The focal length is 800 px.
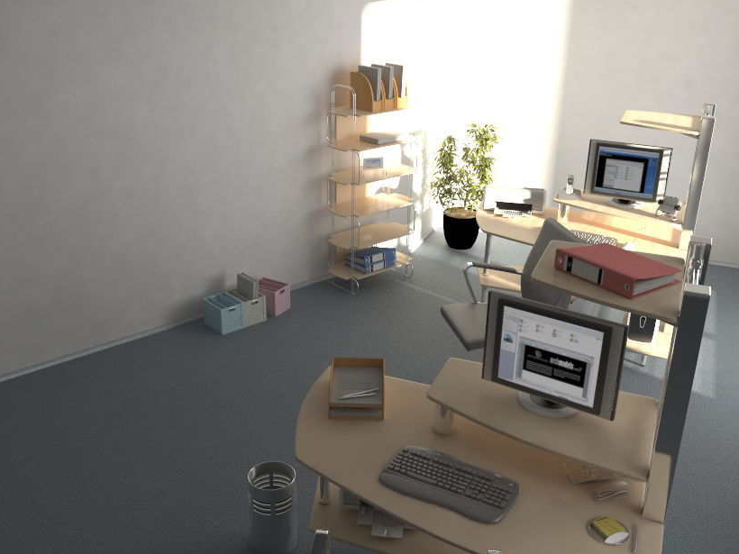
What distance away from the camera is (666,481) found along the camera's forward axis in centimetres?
263

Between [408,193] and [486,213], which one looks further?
[408,193]

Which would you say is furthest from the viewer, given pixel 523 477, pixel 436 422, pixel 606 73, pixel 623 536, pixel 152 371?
pixel 606 73

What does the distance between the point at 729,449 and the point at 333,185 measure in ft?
10.9

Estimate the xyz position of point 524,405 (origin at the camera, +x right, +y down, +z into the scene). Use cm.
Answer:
(59, 49, 303)

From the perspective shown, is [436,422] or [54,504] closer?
[436,422]

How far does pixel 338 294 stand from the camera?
20.2 ft

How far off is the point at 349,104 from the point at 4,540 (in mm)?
3843

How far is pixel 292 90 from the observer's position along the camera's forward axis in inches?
224

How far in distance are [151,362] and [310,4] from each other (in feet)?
8.81

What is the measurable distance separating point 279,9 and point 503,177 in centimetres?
278

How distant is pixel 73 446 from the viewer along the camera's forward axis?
13.9 ft

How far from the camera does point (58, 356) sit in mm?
5092

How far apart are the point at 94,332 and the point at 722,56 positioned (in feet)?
16.8

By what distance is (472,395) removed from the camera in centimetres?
311

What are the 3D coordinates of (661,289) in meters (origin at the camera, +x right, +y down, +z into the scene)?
(0.95, 0.04, 2.62)

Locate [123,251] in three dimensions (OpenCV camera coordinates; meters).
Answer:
(-1.60, -0.16, 5.18)

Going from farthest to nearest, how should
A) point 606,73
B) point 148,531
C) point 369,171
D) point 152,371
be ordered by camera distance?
point 606,73 → point 369,171 → point 152,371 → point 148,531

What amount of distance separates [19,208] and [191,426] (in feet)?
5.39

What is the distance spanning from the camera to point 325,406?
3.31m

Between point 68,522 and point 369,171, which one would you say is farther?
point 369,171

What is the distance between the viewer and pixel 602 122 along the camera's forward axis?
268 inches

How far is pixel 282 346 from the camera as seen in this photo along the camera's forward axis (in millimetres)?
5354
